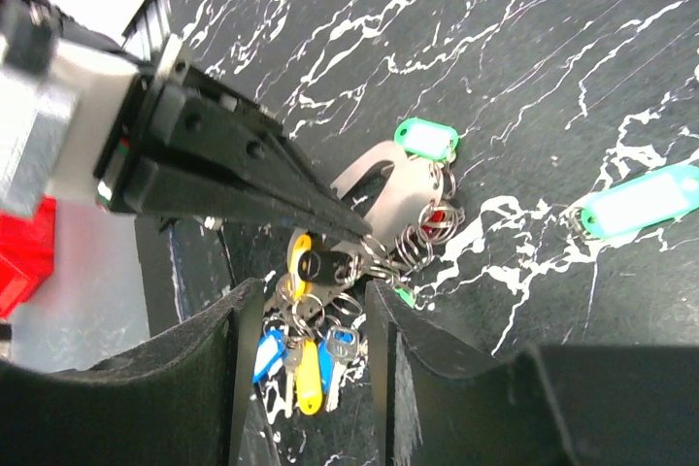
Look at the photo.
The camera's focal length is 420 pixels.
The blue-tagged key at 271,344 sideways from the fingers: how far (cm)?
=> 4 centimetres left.
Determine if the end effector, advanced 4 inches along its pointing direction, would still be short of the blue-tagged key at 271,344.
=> no
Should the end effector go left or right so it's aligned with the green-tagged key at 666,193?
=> My answer: right.
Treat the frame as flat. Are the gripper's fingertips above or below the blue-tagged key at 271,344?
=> In the frame, the gripper's fingertips are above the blue-tagged key at 271,344.
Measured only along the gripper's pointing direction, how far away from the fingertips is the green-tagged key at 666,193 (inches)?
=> About 2 inches, forward only.
